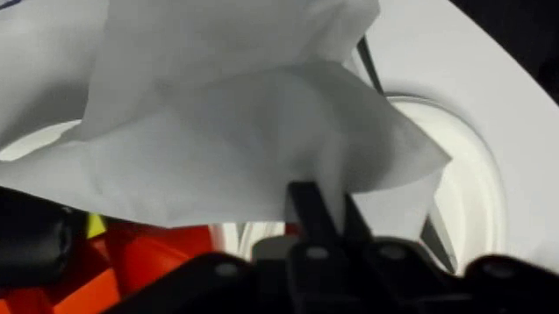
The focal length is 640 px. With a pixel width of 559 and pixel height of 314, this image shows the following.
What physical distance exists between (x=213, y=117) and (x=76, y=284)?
0.15 meters

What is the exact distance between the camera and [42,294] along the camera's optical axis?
11.71 inches

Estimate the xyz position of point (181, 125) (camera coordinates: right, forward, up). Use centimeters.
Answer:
(-2.8, 18.2, 0.9)

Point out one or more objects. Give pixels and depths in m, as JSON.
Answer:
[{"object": "white plate", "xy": [477, 189], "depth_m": 0.493}]

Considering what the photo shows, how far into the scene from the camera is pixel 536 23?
5.065ft

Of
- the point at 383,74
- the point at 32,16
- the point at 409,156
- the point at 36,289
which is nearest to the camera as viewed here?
the point at 409,156

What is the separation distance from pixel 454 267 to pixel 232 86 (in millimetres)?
360

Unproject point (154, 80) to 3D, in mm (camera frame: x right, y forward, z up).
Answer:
(-38, 191, 23)

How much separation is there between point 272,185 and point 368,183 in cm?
2.5

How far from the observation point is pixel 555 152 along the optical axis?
1.745 ft

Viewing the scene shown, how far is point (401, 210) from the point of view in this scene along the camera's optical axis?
178 mm

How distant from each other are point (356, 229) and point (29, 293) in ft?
0.69

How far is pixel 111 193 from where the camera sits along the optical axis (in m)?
0.18

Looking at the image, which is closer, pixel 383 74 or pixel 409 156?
pixel 409 156

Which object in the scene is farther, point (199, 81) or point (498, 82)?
point (498, 82)

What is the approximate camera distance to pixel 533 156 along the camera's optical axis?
20.56 inches

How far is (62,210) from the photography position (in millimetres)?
281

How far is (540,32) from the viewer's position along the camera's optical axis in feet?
5.10
